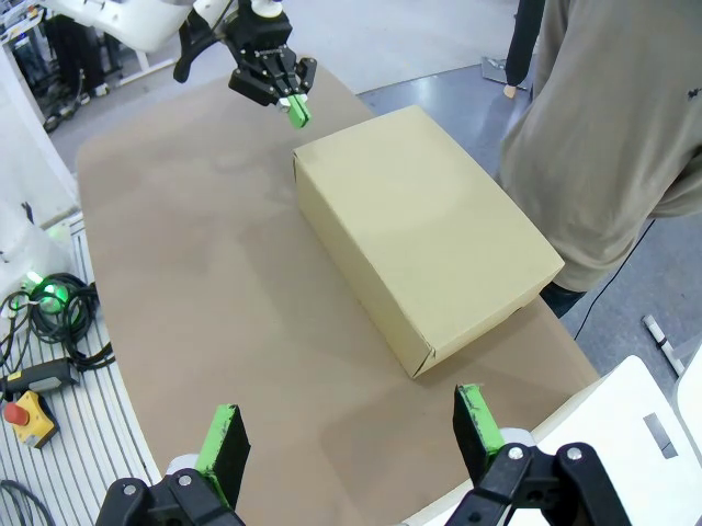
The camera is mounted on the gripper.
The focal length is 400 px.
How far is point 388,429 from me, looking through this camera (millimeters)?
approx. 452 millimeters
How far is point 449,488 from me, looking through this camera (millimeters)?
approx. 410 millimeters
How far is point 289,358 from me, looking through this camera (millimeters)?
approx. 508 millimeters
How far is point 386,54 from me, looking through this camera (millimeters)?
approx. 2194 millimeters
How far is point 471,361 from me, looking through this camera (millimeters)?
approx. 493 millimeters
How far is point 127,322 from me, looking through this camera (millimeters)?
approx. 561 millimeters
